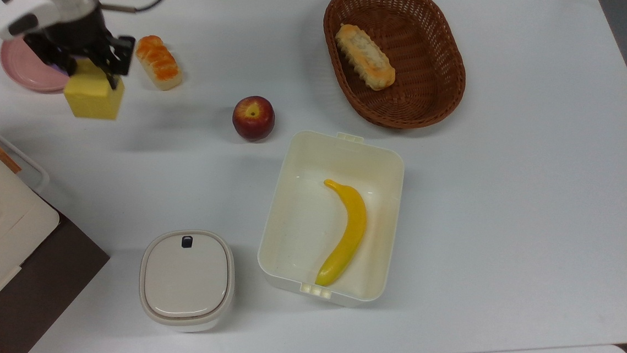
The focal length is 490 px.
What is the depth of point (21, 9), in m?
0.508
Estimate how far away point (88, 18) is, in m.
0.571
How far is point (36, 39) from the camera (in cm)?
63.6
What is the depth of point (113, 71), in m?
0.682
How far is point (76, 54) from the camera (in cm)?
65.3
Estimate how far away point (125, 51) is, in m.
0.634
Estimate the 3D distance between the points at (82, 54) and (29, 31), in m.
0.068
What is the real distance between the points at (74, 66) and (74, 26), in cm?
14.7
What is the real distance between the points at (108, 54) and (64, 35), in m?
0.097
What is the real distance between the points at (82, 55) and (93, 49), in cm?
2.6
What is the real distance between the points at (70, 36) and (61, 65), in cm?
11.3
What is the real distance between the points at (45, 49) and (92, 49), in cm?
7.3
